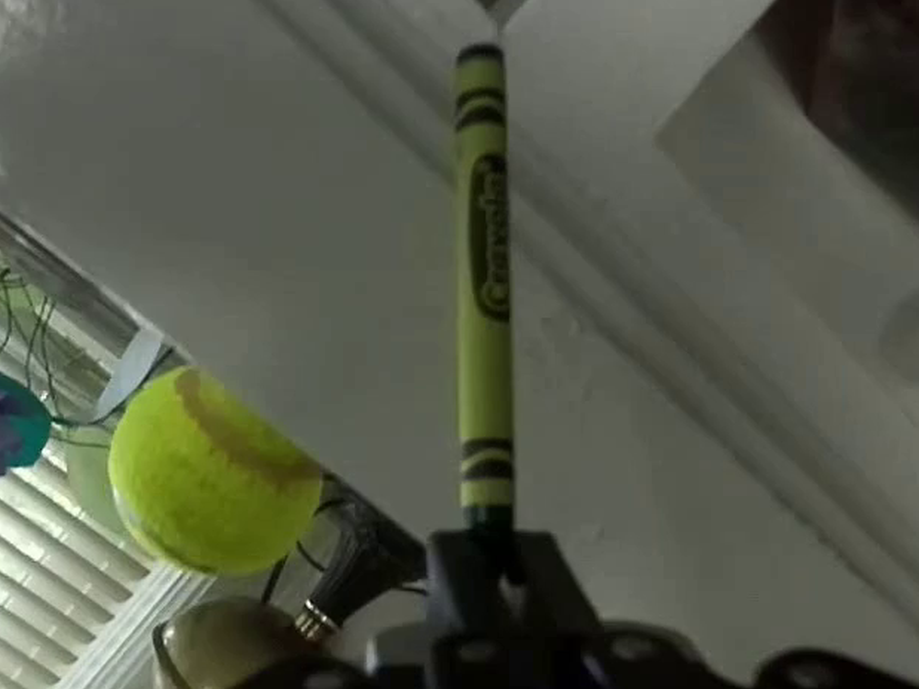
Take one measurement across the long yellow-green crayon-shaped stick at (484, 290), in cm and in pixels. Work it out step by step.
Real size ~ 8.2 cm
Opposite edges: (481, 45), (487, 529)
Apparent size = sqrt((487 - 481)**2 + (529 - 45)**2) = 484 px
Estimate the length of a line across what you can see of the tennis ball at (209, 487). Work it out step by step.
Real size ~ 6.2 cm
Opposite edges: (123, 417), (289, 552)
Apparent size = sqrt((289 - 123)**2 + (552 - 417)**2) = 214 px
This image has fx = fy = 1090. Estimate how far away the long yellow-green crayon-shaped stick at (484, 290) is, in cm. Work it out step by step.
Distance from the camera = focal length * real size / apparent size = 1090 * 8.2 / 484 = 18.5 cm
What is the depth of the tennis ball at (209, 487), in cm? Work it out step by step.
Distance from the camera = focal length * real size / apparent size = 1090 * 6.2 / 214 = 31.6 cm
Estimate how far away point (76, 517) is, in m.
0.71
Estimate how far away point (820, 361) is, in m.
0.27
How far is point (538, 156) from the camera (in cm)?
24.6
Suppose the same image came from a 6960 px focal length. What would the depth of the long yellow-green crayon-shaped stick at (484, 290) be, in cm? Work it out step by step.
Distance from the camera = focal length * real size / apparent size = 6960 * 8.2 / 484 = 117.9 cm
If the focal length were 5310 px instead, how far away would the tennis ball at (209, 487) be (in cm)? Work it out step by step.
Distance from the camera = focal length * real size / apparent size = 5310 * 6.2 / 214 = 153.8 cm
